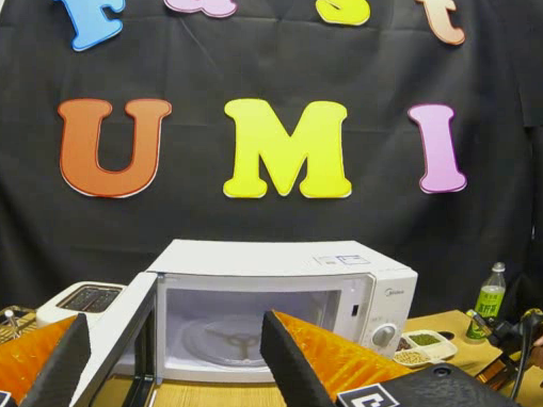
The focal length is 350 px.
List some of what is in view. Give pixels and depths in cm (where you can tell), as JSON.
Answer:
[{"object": "green bottle", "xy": [489, 296]}, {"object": "white toaster", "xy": [83, 302], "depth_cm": 45.3}, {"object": "white microwave", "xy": [287, 285], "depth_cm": 46.6}]

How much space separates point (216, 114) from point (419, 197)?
615 millimetres

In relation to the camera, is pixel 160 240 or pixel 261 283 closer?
pixel 261 283

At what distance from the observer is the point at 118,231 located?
0.775 m

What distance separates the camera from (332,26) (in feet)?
2.887

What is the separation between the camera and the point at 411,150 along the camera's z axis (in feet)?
2.972

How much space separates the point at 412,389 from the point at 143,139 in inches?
33.03

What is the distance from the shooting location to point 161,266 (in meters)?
0.474

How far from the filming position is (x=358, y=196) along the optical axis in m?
0.894

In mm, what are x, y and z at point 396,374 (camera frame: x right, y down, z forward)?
(46, 65, 96)

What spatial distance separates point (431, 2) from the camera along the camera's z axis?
93.9cm

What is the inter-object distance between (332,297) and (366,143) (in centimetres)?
55.0

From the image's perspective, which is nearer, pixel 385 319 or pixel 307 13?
pixel 385 319

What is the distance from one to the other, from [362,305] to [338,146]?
534mm

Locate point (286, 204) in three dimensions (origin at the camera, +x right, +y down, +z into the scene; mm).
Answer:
(39, 2, 868)

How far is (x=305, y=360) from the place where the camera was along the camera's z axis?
0.111 meters

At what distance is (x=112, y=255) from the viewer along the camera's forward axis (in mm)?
770
